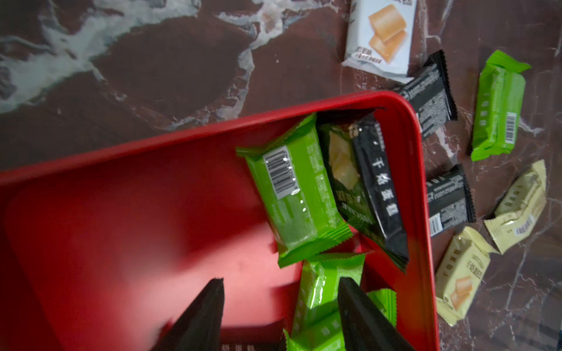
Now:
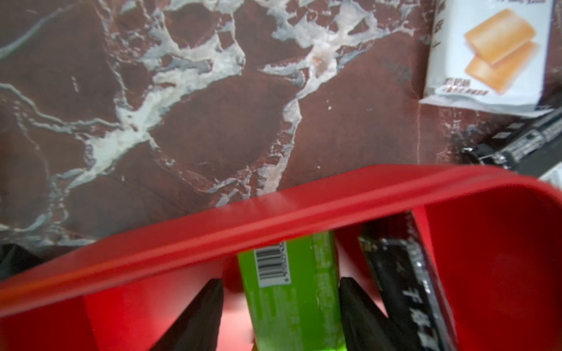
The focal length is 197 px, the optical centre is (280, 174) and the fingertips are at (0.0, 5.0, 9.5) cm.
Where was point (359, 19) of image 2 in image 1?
out of view
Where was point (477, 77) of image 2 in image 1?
[375, 49]
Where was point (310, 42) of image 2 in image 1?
[260, 0]
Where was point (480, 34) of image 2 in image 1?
[377, 18]
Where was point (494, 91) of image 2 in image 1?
[385, 61]
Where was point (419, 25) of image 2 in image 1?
[341, 5]
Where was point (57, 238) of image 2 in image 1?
out of view
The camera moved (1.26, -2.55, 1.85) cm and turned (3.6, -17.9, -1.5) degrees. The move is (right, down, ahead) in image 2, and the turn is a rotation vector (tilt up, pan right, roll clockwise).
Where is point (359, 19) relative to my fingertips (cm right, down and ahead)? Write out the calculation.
Match in image 1: out of view, so can't triangulate
Estimated depth ≈ 10.0 cm
Right of the camera ≈ 4.0 cm
Down from the camera ≈ -7.4 cm
From the fingertips = (right, down, depth) − fingertips = (4.0, -7.4, 10.0) − (0.0, 5.0, 9.5) = (4.0, -12.4, 0.5) cm
Between the fingers? no
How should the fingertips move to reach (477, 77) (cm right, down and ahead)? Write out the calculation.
Match in image 1: (375, 49)
Lens distortion: small, but non-square pixels can throw off triangulation
Estimated depth ≈ 8.7 cm
Right of the camera ≈ 8.7 cm
Down from the camera ≈ -4.0 cm
From the fingertips = (right, down, depth) − fingertips = (8.7, -4.0, 8.7) − (0.0, 5.0, 9.5) = (8.7, -9.0, -0.8) cm
Between the fingers? no
